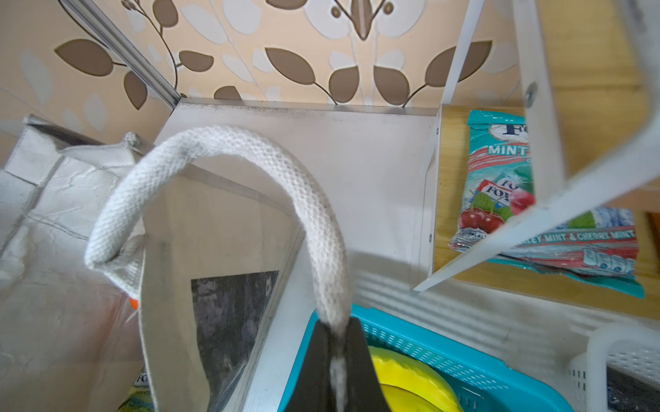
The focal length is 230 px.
<question>Is the spot at pixel <514, 225> in excess of 0.06 m from the lens?
[A] Yes [B] No</question>
<answer>A</answer>
<question>For my depth test, please say which of the spot at pixel <329, 230> and the spot at pixel <360, 131> is the farther object.
[A] the spot at pixel <329, 230> [B] the spot at pixel <360, 131></question>
<answer>B</answer>
<question>The spot at pixel <73, 99> is how far from the camera?
[A] 0.511 m [B] 1.083 m</question>
<answer>A</answer>
<question>What distance is the spot at pixel <422, 349> from the camera at?
[A] 0.131 m [B] 0.256 m</question>
<answer>B</answer>
<question>Find which of the spot at pixel <407, 23> and the spot at pixel <497, 177> lies farther from the camera.
[A] the spot at pixel <497, 177> [B] the spot at pixel <407, 23></question>
<answer>B</answer>
<question>What's the length of the vector from the spot at pixel <497, 177> to the spot at pixel <407, 23>?
[A] 0.069 m [B] 0.310 m [C] 0.146 m</question>
<answer>B</answer>
